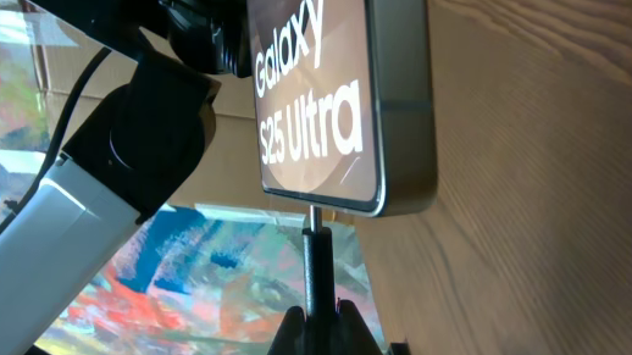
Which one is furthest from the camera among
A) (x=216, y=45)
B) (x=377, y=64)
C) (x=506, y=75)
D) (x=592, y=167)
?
(x=506, y=75)

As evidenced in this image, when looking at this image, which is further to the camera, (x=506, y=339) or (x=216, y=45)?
(x=506, y=339)

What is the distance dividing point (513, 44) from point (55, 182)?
38.1cm

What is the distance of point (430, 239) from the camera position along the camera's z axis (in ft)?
1.607

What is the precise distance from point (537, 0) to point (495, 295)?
25.8 centimetres

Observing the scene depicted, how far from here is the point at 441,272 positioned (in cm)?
45.2

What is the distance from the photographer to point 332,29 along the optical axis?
2.46 inches

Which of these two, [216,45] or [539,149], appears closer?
[216,45]

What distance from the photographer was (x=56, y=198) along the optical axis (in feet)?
0.694

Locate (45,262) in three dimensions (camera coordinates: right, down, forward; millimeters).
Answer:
(-154, 49, 221)

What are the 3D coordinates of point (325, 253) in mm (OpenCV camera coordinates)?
(2, 17, 91)

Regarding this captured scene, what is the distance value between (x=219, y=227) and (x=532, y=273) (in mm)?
677

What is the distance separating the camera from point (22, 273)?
219mm

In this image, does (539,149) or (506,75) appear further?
(506,75)

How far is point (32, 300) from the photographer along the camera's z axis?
0.227m

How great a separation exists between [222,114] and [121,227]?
0.536 m

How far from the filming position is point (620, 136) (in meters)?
0.248

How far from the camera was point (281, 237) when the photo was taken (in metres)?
0.889

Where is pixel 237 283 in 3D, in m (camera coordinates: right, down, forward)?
(-0.192, 0.259, 0.958)

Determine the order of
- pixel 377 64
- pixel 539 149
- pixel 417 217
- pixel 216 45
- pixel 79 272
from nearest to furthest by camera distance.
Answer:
pixel 377 64, pixel 216 45, pixel 79 272, pixel 539 149, pixel 417 217

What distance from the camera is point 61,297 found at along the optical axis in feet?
0.769

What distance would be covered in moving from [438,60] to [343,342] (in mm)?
512

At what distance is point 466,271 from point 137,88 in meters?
0.344
